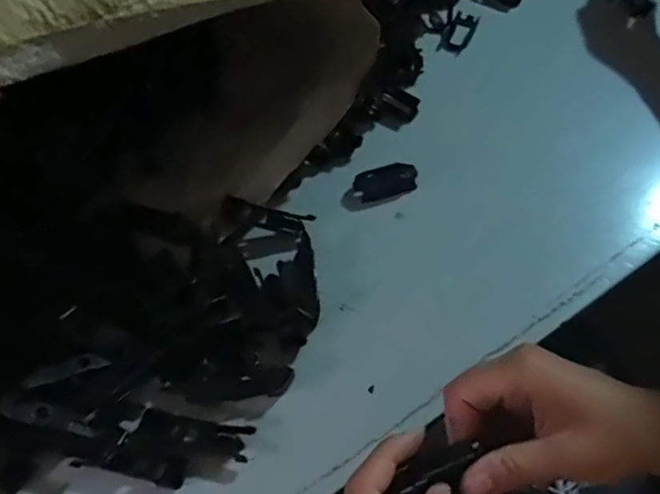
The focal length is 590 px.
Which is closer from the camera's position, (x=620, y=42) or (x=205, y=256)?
(x=205, y=256)

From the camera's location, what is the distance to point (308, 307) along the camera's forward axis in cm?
40.8

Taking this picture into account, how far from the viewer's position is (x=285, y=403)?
378 millimetres

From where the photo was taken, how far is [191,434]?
363 millimetres

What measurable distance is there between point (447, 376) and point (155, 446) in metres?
0.183

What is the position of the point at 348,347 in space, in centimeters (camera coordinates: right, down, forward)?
(1.3, 6.6, 39.6)

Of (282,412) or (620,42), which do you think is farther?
(620,42)

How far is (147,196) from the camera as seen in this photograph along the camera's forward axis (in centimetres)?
43.8

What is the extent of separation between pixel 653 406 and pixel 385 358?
162mm

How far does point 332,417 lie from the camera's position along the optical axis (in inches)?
14.65

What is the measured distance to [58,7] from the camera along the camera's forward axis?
0.855ft

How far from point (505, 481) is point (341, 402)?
4.82 inches

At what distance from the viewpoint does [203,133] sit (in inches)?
18.77

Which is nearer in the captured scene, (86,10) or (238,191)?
(86,10)

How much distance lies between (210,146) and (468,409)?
283 millimetres

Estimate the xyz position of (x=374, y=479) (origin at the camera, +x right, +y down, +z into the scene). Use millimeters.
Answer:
(21, 105, 272)

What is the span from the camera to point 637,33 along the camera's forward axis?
568 millimetres

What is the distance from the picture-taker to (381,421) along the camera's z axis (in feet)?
1.209

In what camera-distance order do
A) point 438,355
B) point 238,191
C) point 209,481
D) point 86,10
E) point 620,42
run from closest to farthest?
point 86,10, point 209,481, point 438,355, point 238,191, point 620,42

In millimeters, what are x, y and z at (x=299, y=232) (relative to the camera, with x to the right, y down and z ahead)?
(-22, -11, 438)

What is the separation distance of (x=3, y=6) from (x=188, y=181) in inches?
8.16

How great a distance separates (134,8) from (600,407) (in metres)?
0.290

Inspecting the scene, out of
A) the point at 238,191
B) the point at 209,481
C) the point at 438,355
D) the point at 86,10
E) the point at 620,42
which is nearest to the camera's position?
the point at 86,10
